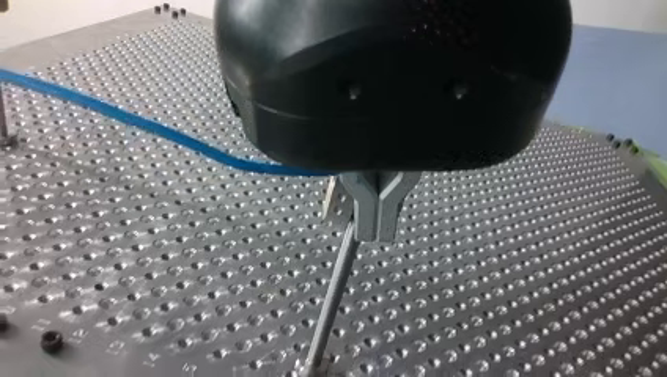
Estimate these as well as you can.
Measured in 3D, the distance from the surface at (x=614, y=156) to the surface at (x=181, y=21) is 69 cm.
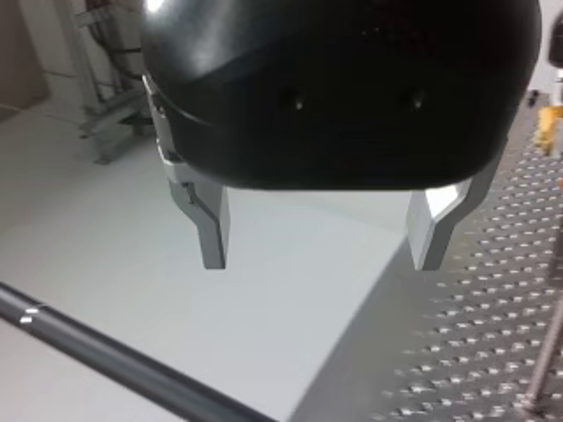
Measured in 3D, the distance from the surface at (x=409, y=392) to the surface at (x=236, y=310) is 107 cm.
